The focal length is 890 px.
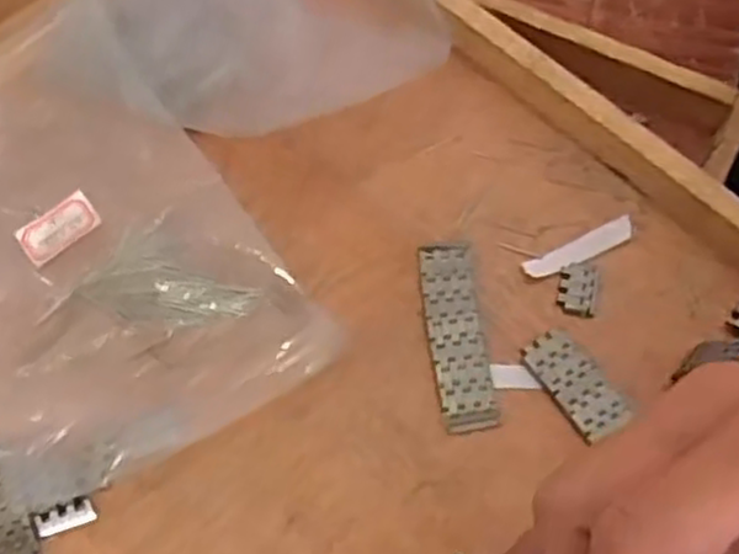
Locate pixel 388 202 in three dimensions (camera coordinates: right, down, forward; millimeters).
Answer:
(8, -32, 392)

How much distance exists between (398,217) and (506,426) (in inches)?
4.07

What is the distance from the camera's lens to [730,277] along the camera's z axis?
1.211 ft

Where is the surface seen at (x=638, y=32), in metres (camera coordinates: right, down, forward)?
(0.142, -0.129, 0.482)

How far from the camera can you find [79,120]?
15.63 inches

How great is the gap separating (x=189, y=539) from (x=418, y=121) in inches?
8.22

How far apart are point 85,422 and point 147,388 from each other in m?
0.03

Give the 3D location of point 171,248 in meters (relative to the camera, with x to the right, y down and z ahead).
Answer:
(-0.085, -0.012, 0.381)

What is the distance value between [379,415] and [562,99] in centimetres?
16.1

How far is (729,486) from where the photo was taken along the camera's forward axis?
0.17 meters

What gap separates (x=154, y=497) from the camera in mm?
333

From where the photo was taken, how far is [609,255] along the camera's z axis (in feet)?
1.23

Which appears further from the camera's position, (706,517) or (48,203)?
(48,203)

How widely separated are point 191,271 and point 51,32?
0.13 meters

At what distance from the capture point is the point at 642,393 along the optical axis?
34.9 centimetres

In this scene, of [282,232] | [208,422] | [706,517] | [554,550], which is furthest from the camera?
[282,232]

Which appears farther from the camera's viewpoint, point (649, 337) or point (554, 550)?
point (649, 337)

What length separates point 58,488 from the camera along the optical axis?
331 mm

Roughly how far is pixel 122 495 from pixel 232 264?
4.15 inches

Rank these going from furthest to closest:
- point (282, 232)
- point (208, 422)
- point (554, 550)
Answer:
point (282, 232) > point (208, 422) > point (554, 550)

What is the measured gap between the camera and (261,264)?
0.38 m

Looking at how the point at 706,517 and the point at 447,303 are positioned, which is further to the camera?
the point at 447,303

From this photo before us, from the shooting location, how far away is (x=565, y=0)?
1.627 feet
